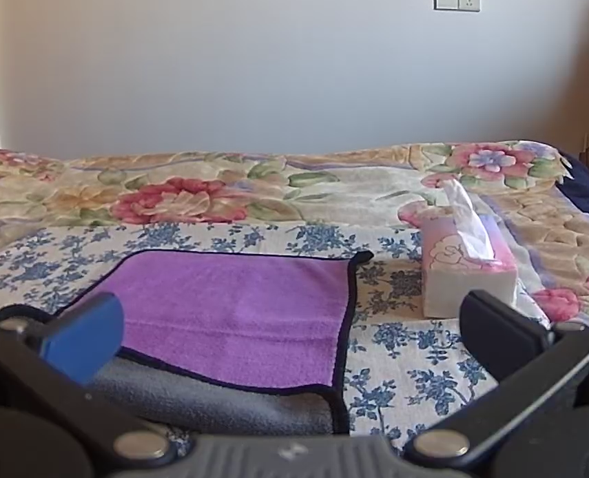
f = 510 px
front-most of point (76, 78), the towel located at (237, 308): the towel located at (237, 308)
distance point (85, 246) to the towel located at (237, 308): 0.30 metres
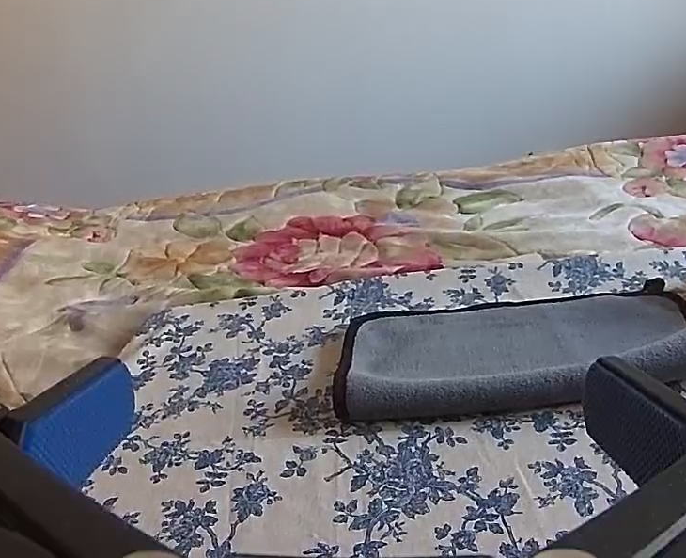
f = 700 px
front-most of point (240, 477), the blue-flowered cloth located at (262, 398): point (240, 477)
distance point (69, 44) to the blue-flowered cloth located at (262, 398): 1.59 metres
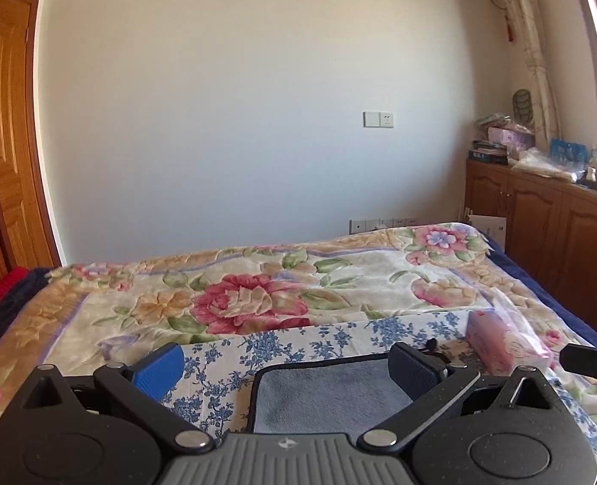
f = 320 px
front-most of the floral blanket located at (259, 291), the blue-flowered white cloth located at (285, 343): the blue-flowered white cloth
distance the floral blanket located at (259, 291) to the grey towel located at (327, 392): 0.39 metres
